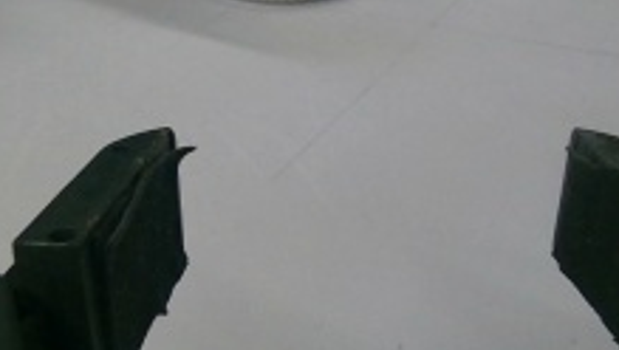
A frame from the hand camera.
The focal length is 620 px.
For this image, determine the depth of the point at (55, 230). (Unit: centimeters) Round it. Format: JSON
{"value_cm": 7}
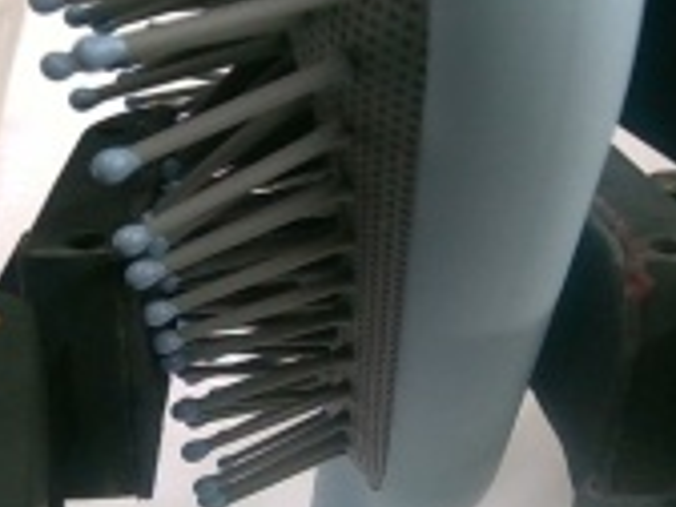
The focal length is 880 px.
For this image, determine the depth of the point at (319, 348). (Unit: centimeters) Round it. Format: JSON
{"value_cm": 10}
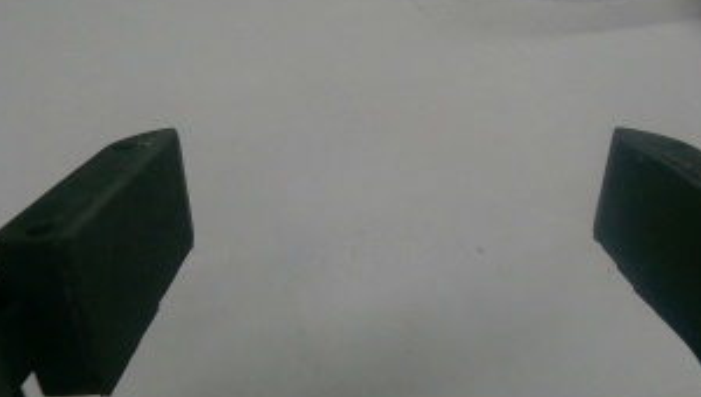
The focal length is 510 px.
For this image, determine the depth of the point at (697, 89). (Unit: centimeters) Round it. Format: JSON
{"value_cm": 25}
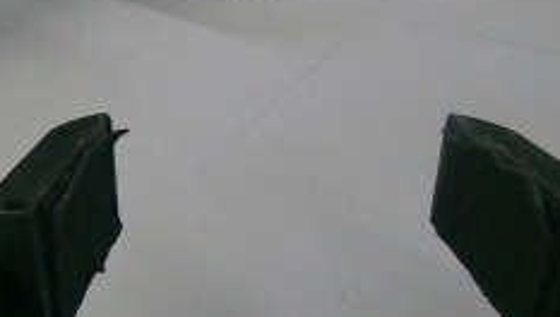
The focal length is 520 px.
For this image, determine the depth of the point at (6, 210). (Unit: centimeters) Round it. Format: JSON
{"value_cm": 6}
